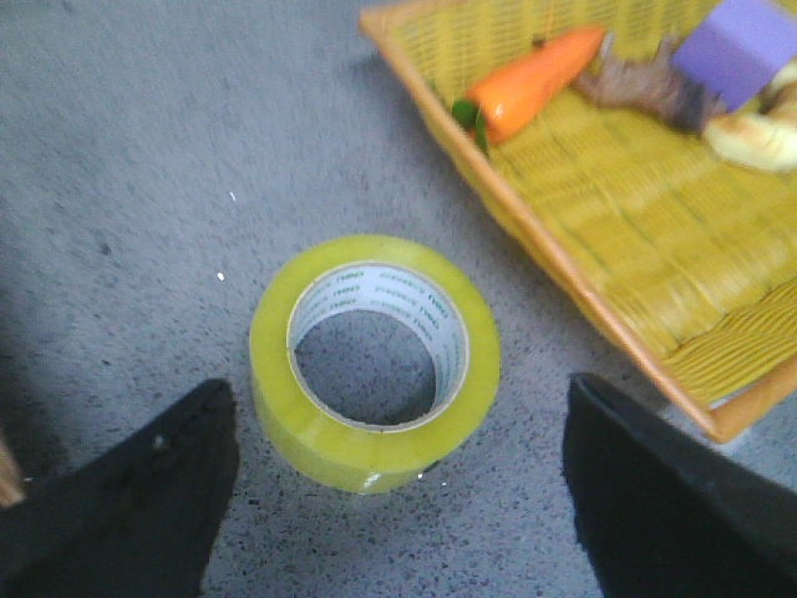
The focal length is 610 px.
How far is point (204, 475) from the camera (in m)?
0.098
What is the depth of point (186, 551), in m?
0.091
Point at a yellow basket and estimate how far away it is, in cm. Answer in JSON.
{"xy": [670, 242], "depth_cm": 38.1}
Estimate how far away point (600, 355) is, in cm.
34.1
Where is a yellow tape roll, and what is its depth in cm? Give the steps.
Position in the image: (386, 274)
Edges: (293, 259), (443, 456)
Apparent size = sqrt((443 - 293)**2 + (456 - 259)**2) = 248 px
Physical size ~ 10.9 cm
Distance = focal length * physical size / apparent size = 610 * 10.9 / 248 = 26.8 cm
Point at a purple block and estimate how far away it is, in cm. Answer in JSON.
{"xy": [745, 40], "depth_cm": 40.7}
